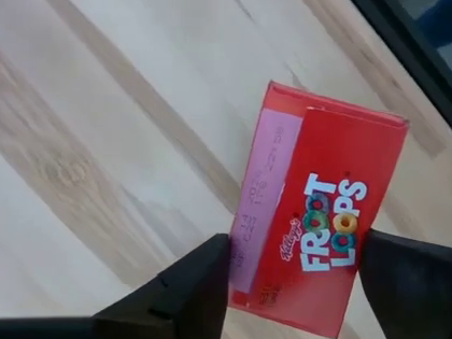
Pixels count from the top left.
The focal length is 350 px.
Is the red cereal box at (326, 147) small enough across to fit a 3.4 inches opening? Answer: Yes.
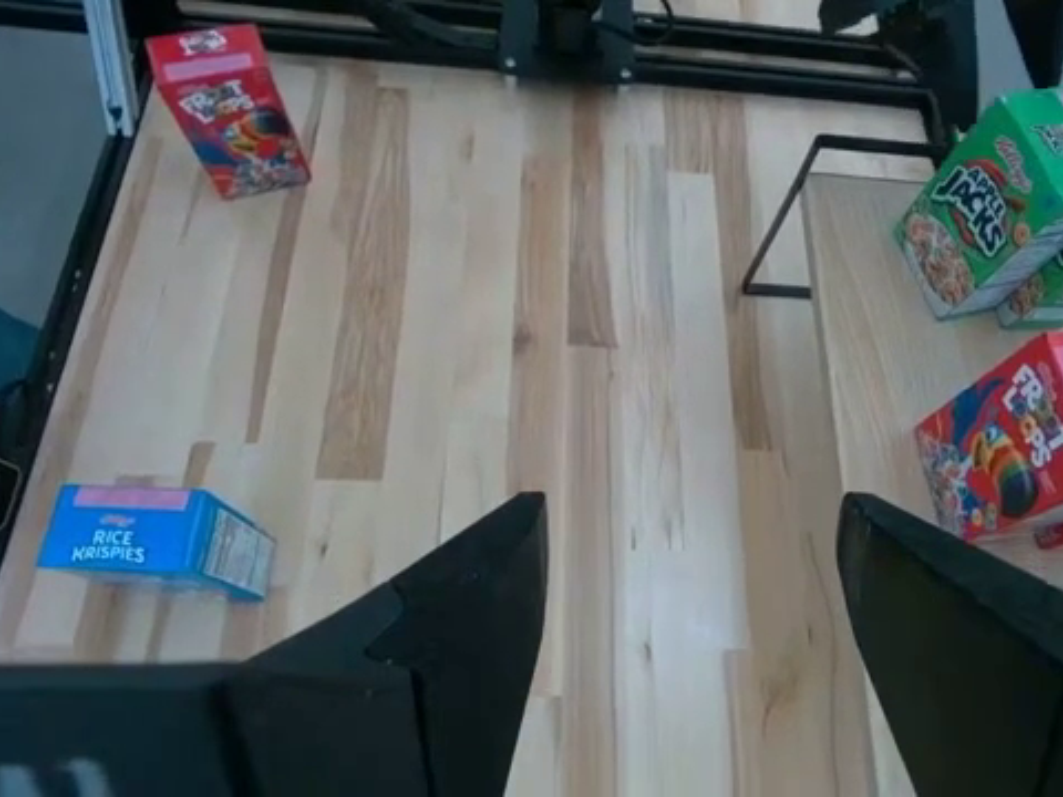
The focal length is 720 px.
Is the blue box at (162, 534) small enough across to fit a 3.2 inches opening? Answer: Yes.
